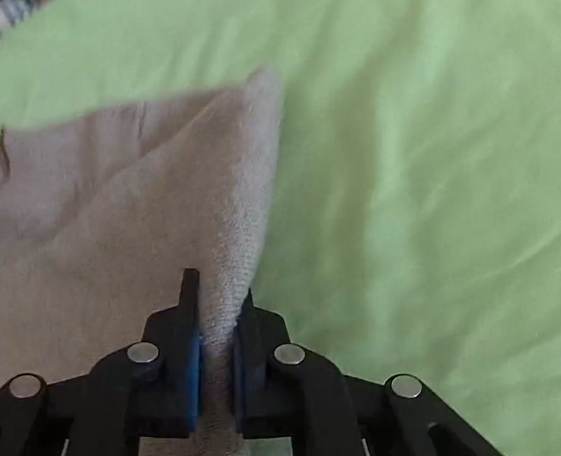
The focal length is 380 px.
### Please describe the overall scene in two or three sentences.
A black gripper with round, silver-coloured fasteners is positioned around a fold of greyish-beige fabric. The fabric lies on the left side of the view, over a light green cloth that fills much of the background.

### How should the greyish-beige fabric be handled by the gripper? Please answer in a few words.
Grip the edge firmly and lift gently.

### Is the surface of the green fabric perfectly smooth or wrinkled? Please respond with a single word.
Wrinkled

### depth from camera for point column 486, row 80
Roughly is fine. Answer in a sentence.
The camera sees point column 486, row 80 at a depth of 0.14 m.

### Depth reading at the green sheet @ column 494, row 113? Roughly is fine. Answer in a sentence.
The distance between the lens and the green sheet @ column 494, row 113 is 0.14 m.

